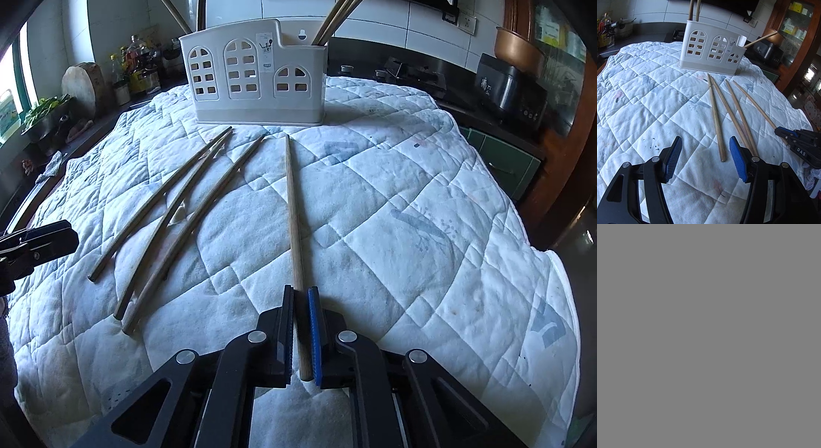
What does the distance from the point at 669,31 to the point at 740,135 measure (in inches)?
42.46

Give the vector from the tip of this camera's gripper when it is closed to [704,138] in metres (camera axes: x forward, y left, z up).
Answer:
(0.031, 0.003, -0.006)

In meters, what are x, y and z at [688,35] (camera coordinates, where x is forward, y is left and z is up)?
(0.216, 0.053, 0.196)

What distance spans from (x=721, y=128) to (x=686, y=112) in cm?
6.6

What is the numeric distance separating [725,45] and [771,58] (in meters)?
0.84

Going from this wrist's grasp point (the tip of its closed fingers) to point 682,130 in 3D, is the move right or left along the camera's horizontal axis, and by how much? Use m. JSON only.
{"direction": "left", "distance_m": 0.037}

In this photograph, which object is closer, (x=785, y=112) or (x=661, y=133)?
(x=661, y=133)

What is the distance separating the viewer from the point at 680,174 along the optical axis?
11.5cm

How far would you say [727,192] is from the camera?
113 mm

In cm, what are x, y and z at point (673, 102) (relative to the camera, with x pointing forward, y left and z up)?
(19.0, 6.7, 1.8)

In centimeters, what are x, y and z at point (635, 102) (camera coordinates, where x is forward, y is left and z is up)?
(16.4, 13.8, 1.8)

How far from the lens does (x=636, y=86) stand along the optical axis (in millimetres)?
190

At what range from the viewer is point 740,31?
93.7 cm

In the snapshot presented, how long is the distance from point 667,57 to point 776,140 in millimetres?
410

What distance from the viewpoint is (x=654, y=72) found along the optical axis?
0.24 metres

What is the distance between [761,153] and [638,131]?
210 mm

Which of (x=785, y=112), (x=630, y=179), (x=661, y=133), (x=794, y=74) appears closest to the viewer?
(x=630, y=179)

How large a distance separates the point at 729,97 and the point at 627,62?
345mm

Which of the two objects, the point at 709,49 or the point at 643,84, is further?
the point at 709,49

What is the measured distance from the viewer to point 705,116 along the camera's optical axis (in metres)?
0.19

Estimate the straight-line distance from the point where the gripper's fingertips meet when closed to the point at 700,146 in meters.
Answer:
0.03

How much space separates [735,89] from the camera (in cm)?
28.5

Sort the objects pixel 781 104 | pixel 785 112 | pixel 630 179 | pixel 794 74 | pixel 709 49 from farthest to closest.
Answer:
pixel 794 74 > pixel 781 104 > pixel 785 112 > pixel 709 49 > pixel 630 179

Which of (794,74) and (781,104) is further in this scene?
(794,74)

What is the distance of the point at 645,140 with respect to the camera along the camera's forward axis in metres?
0.13

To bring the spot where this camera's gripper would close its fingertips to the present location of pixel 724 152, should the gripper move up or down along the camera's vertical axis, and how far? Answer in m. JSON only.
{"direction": "down", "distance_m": 0.026}

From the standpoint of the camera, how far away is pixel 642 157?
11.2cm
